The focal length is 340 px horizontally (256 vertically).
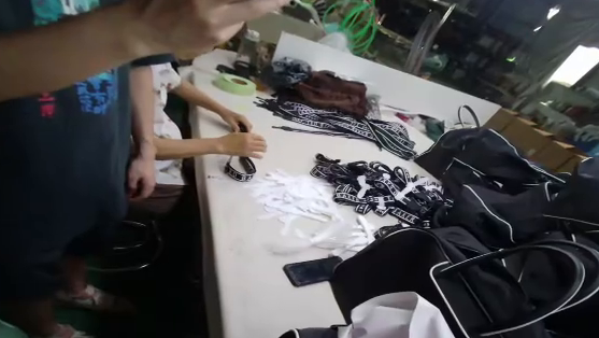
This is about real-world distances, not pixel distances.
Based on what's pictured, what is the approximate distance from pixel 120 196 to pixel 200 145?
26.2 cm

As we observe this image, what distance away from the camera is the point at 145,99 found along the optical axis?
79.8cm

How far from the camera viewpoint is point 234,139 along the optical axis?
0.987 metres

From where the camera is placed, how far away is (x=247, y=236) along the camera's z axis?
0.813 metres

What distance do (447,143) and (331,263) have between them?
1077mm

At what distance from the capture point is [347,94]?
1.778 metres

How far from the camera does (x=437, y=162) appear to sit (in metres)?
1.589

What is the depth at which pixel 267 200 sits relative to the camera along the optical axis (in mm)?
975

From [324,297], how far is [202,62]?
1735mm

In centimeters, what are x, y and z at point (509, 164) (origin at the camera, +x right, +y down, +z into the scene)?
(82.1, -2.5, 129.1)

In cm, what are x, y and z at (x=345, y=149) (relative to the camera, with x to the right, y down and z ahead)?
(19.0, -9.8, 144.0)

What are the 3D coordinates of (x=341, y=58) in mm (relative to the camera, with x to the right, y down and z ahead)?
(240, -764, 2062)

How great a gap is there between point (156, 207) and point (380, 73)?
1690 mm

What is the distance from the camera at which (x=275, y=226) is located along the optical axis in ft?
2.868

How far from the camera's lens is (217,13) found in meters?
0.362

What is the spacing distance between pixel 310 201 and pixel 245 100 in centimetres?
87.7

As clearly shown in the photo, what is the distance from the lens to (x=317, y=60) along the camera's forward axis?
1985 millimetres
